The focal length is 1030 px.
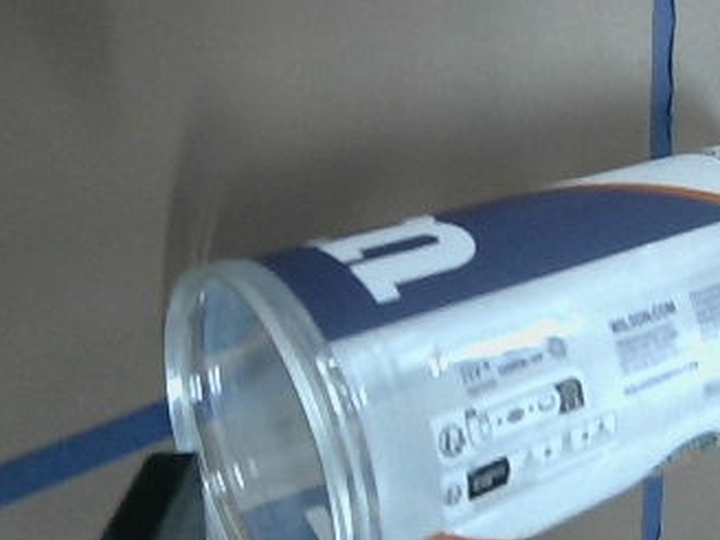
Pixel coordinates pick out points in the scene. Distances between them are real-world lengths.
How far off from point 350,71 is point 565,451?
98mm

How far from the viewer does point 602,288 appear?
0.694 feet

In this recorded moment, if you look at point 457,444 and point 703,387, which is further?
point 703,387

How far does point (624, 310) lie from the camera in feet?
0.70

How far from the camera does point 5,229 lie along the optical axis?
206 mm

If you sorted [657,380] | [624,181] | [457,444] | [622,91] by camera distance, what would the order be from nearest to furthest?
1. [457,444]
2. [657,380]
3. [624,181]
4. [622,91]

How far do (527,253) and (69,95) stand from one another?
0.318 ft

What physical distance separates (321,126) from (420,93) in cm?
2.8

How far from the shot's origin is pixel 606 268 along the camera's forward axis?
21.5cm

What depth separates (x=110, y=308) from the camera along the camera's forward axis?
0.733 feet

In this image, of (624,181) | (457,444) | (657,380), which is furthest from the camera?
(624,181)

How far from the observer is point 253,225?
23.5 centimetres

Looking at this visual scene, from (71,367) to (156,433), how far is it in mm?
27

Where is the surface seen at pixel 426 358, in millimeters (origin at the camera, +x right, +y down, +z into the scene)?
(12, 16, 191)

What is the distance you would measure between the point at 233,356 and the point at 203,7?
73 mm

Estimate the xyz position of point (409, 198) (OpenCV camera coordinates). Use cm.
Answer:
(1.2, -1.8, 25.8)

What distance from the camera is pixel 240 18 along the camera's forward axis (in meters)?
0.22

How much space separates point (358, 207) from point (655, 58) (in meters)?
0.11

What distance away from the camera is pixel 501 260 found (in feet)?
0.68

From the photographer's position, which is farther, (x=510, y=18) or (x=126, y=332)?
(x=510, y=18)

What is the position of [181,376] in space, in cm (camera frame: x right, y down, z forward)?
(-3.9, 2.3, 22.9)

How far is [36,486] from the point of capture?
0.745 ft
